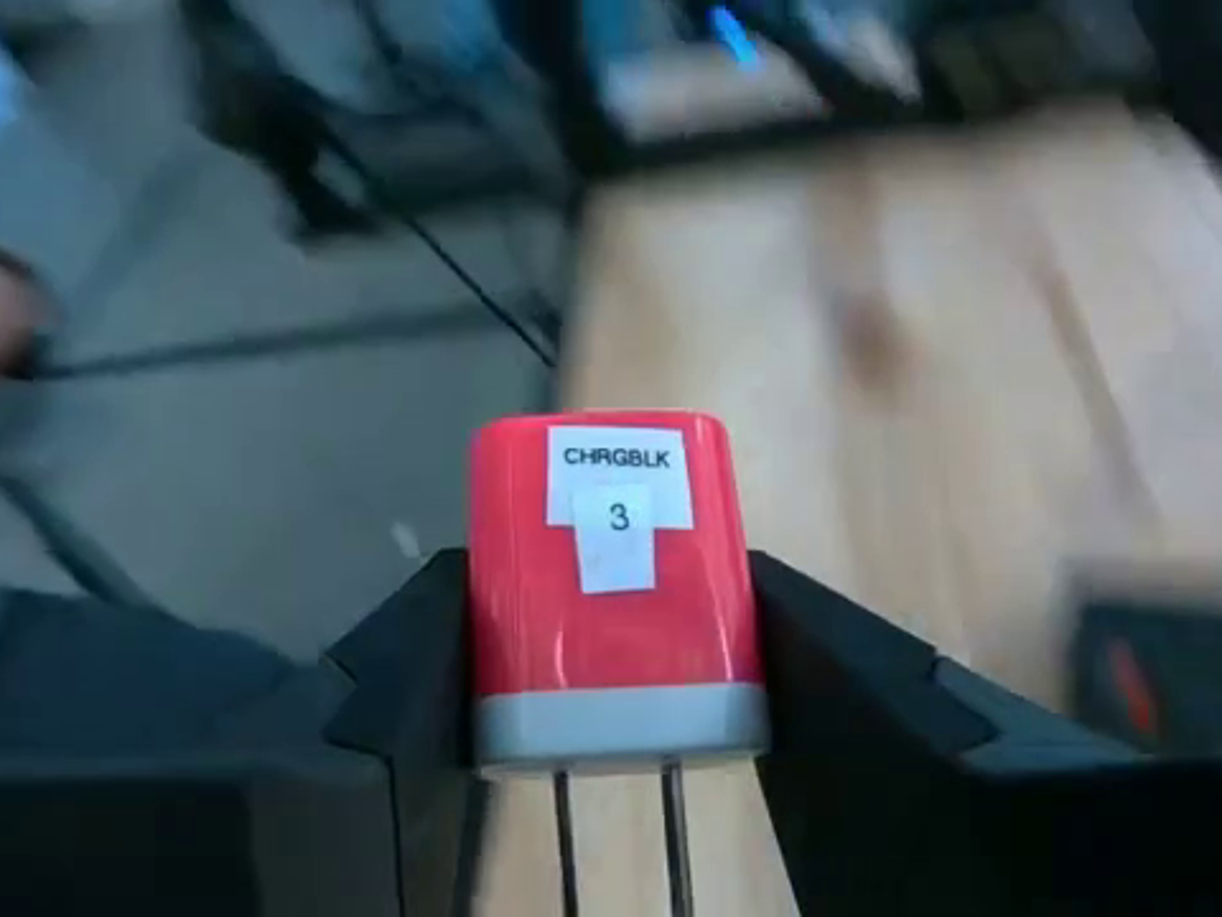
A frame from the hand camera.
[request] Please work out how wide the red charger block near (617, 658) is. In cm, please. A rough figure will do. Digits only.
[reply] 3
